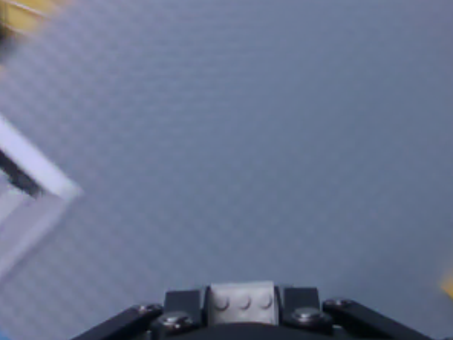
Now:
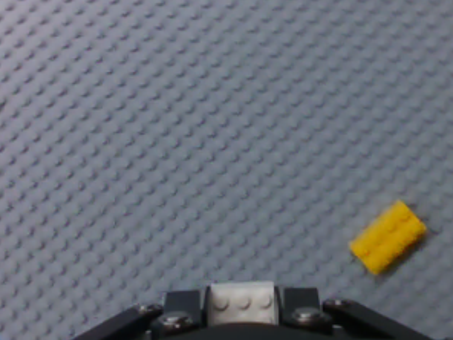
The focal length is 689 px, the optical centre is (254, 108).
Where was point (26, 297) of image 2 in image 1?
out of view
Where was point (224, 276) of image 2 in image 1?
out of view
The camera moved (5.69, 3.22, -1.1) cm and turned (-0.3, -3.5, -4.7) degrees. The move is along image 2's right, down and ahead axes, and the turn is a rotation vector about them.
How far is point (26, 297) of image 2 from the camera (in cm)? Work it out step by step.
Same point in image 1: out of view, so can't triangulate
Estimated depth: about 31.1 cm
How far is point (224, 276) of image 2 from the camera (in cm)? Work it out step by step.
Same point in image 1: out of view, so can't triangulate
Estimated depth: about 31.2 cm
